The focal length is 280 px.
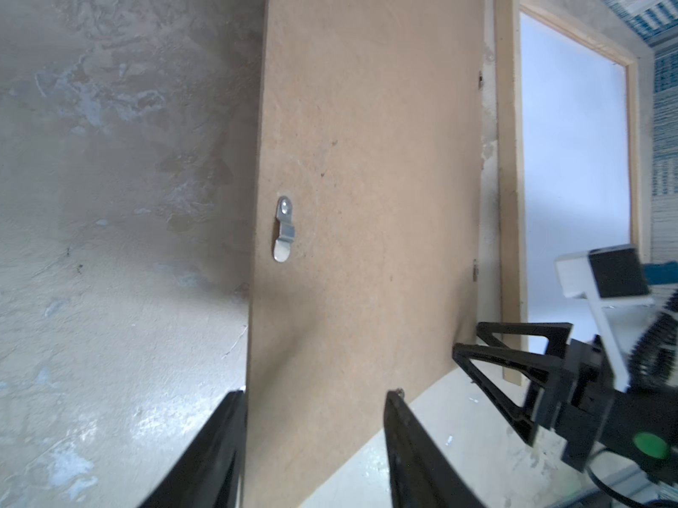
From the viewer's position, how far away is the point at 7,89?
0.14 metres

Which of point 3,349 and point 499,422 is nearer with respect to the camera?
point 3,349

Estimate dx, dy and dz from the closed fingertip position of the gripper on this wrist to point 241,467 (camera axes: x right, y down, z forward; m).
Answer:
(-0.022, 0.016, -0.005)

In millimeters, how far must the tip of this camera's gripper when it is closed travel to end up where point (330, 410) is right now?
51

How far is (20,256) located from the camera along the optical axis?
144mm

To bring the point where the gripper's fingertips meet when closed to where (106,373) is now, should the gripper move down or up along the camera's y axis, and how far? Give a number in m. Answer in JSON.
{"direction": "down", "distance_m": 0.021}

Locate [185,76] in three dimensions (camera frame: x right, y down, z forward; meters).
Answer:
(-0.106, -0.114, 0.184)

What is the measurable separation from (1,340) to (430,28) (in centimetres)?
32.9

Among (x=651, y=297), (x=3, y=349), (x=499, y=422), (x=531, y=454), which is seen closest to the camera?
(x=3, y=349)

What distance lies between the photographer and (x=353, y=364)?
0.15 metres

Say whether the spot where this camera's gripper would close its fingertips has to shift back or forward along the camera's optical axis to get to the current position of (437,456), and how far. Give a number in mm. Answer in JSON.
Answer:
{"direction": "back", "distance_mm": 26}

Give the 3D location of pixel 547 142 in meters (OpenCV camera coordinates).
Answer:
(0.277, -0.140, 0.405)

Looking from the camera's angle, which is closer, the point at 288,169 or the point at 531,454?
the point at 288,169

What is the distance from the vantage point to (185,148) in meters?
0.18

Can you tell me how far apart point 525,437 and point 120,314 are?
300 millimetres

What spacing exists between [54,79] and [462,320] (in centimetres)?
36.3

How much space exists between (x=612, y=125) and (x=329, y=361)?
62.9 centimetres

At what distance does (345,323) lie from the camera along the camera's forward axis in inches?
5.74

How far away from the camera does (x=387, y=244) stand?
6.86 inches

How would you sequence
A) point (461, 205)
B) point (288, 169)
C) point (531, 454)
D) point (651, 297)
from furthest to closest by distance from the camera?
point (531, 454) → point (461, 205) → point (651, 297) → point (288, 169)

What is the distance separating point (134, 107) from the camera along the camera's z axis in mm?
170

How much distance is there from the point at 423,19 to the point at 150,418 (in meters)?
0.31

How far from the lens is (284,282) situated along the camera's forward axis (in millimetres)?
111

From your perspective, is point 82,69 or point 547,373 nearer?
point 82,69

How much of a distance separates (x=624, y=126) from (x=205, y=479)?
2.394 feet

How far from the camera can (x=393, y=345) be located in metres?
0.19

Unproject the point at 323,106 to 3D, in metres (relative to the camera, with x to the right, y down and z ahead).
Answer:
(-0.008, -0.060, 0.121)
